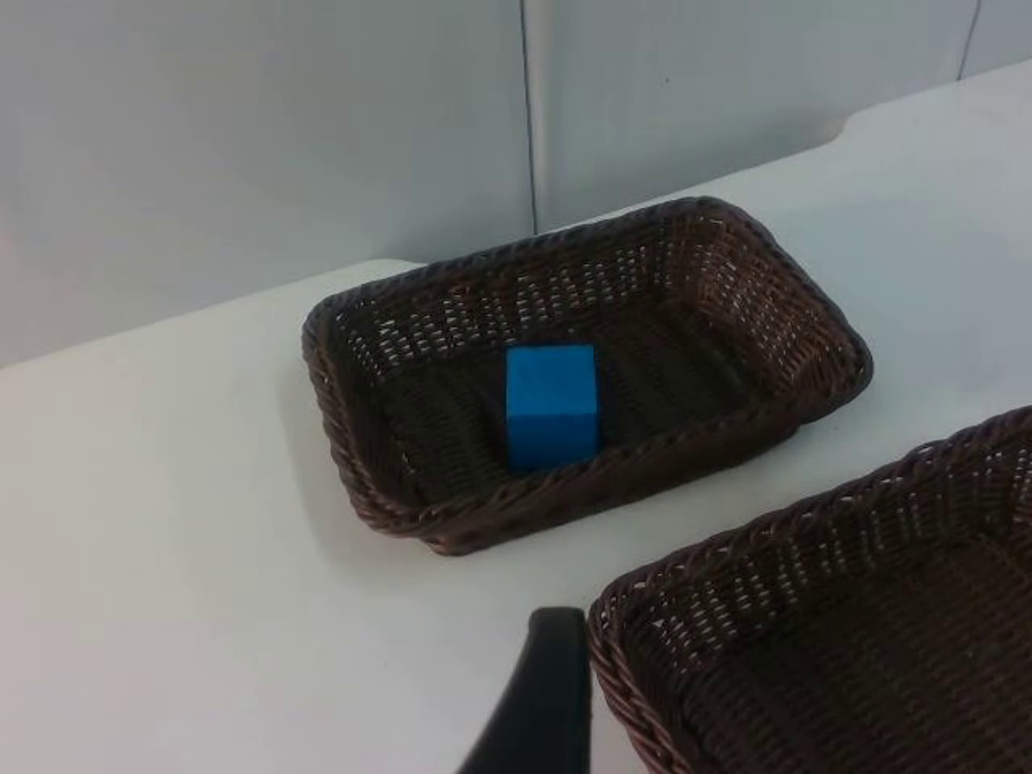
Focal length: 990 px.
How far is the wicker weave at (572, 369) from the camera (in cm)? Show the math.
True span ~ 29.4 cm
Edge pixels: (331, 445), (821, 293)
Span in the image = sqrt((821 - 331)**2 + (445 - 293)**2) = 513 px
Distance from the camera = focal length * true span / span in the image = 990 * 29.4 / 513 = 56.7 cm
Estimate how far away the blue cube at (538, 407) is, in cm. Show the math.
True span ~ 4.8 cm
Edge pixels: (507, 407), (597, 407)
Span in the image = 597 - 507 = 90 px
Distance from the camera = focal length * true span / span in the image = 990 * 4.8 / 90 = 52.8 cm
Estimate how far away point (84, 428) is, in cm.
63.1
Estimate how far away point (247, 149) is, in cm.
63.8
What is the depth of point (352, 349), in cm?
59.7
